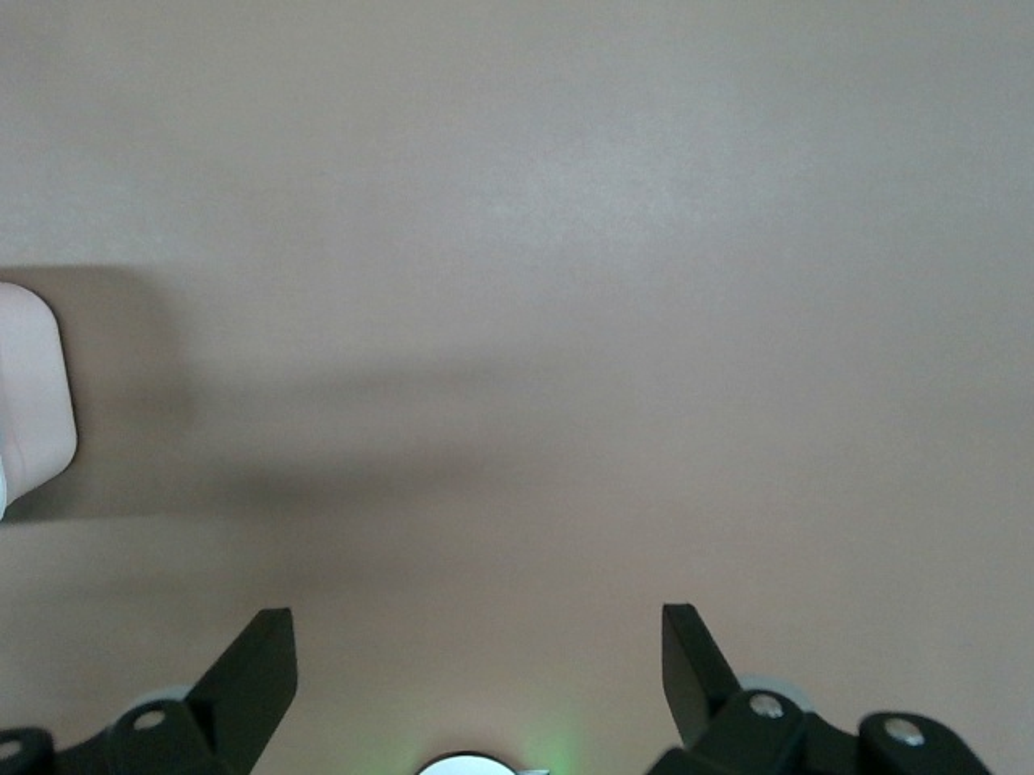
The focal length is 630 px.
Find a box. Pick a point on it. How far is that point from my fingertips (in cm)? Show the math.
Where the fingertips would meet: at (479, 617), depth ≈ 16.4 cm
Box: at (33, 406), depth ≈ 54.0 cm
Forward = object depth - fingertip depth = 54.0 - 16.4 = 37.6 cm
Right of the fingertips ≈ -41.5 cm
Down from the fingertips ≈ -4.6 cm
Distance = √(forward² + right² + down²) = √(37.6² + (-41.5)² + (-4.6)²) = 56.2 cm
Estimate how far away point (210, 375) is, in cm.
62.0
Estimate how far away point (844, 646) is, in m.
0.690
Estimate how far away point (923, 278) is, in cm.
61.2
